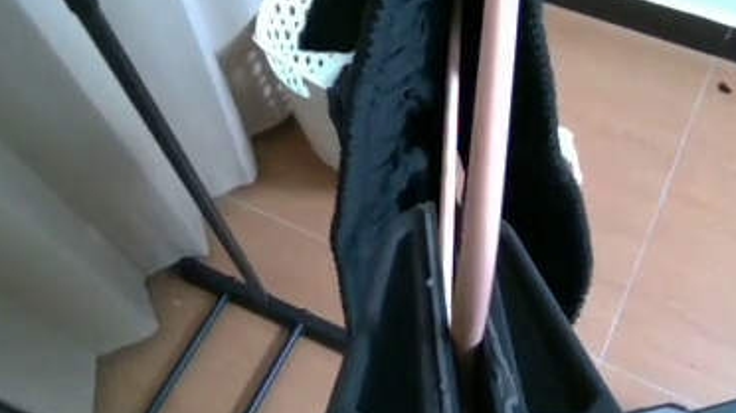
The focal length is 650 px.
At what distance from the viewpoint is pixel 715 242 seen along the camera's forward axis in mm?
1224

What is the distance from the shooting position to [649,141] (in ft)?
4.492

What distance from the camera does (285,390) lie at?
1151 millimetres

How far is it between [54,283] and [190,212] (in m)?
0.303

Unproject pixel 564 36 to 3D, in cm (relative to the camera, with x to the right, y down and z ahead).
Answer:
(47.5, -40.9, 156.1)

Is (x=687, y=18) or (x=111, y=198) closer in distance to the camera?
(x=111, y=198)

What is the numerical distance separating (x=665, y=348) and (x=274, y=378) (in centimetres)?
71.3

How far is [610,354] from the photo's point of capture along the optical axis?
1.130 m

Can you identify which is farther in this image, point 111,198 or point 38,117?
point 111,198

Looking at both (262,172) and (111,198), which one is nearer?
(111,198)

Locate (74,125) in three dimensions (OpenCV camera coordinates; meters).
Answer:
(-0.395, -0.108, 0.896)

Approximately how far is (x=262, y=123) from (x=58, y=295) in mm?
561

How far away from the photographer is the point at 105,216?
1.067m

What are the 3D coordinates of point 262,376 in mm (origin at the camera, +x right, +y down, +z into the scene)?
(-193, 312, 1167)

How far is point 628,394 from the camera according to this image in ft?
3.566

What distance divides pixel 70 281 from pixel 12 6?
16.27 inches

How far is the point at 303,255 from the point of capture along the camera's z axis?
129.8cm

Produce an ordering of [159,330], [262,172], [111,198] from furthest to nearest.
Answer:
1. [262,172]
2. [159,330]
3. [111,198]

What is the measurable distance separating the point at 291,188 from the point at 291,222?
8.4cm

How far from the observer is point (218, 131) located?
121.8 cm

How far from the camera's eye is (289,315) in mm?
1201

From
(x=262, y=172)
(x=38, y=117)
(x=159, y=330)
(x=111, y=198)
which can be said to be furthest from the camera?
(x=262, y=172)

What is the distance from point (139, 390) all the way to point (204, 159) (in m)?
0.447
